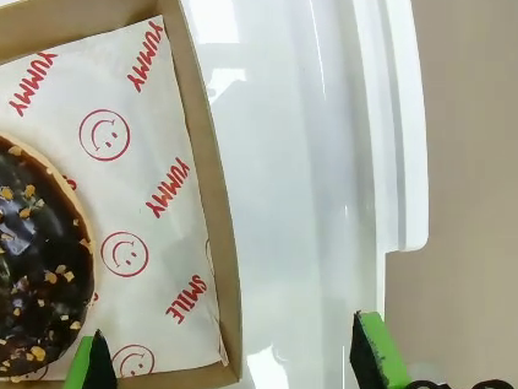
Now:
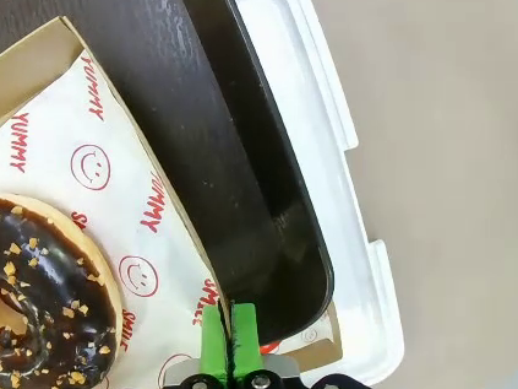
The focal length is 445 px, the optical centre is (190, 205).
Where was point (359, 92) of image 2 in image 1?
[441, 116]
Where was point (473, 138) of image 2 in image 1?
out of view
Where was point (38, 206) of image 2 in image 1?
moved
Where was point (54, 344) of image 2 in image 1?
moved
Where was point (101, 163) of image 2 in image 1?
moved
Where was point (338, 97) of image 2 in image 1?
[411, 116]
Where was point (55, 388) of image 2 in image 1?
moved
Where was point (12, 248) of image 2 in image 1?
moved
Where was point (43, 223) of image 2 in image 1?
moved
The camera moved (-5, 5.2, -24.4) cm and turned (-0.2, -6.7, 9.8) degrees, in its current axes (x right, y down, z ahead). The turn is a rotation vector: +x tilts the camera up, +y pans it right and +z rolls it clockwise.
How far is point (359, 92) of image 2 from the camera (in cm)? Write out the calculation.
In image 1: (441, 116)
Lens distortion: too large to triangulate
Depth by eye ≈ 38.3 cm
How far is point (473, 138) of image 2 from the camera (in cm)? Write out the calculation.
In image 1: out of view, so can't triangulate
Depth by eye ≈ 38.9 cm
